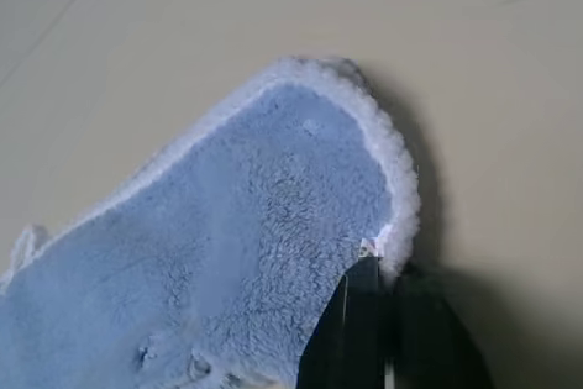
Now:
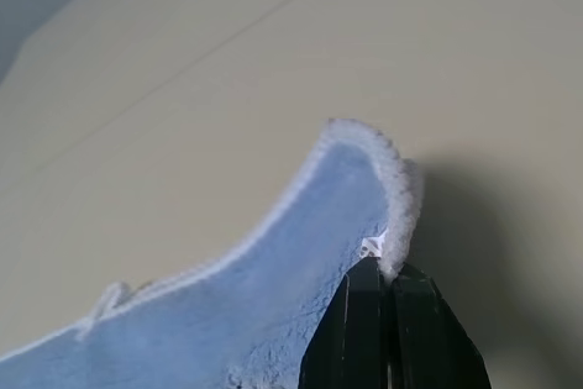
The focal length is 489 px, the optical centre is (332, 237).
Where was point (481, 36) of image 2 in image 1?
out of view
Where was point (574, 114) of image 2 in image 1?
out of view
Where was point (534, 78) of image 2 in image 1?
out of view
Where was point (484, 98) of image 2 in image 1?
out of view
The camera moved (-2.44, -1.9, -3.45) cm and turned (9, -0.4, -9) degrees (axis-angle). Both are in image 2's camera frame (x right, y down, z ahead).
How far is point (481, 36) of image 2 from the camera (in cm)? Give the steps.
Match in image 1: out of view, so can't triangulate
Depth by eye ≈ 25.6 cm
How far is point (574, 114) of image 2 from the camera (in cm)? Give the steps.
Match in image 1: out of view, so can't triangulate
Depth by eye ≈ 19.8 cm
